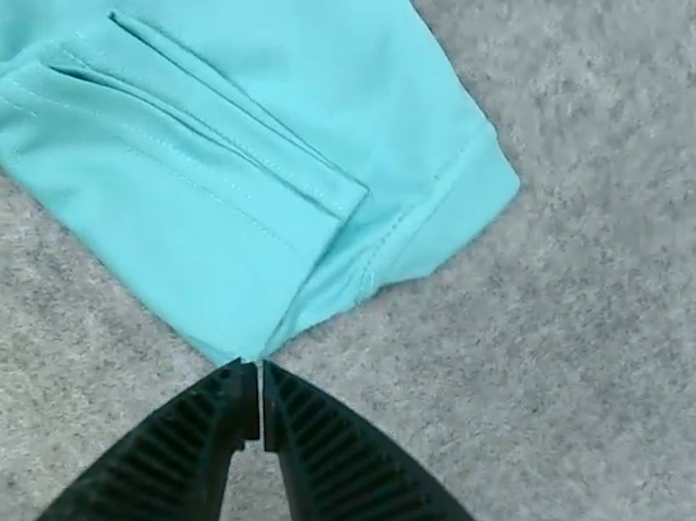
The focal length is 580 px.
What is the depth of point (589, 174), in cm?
22.3
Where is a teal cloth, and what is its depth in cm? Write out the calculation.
Position in the image: (266, 162)
Opposite edges: (17, 181), (517, 181)
Size in pixels = 517 - 17 = 500 px
Actual size ~ 18.3 cm
Distance = focal length * actual size / size in pixels = 580 * 18.3 / 500 = 21.2 cm
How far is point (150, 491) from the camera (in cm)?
9.1
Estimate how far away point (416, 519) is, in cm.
8.7
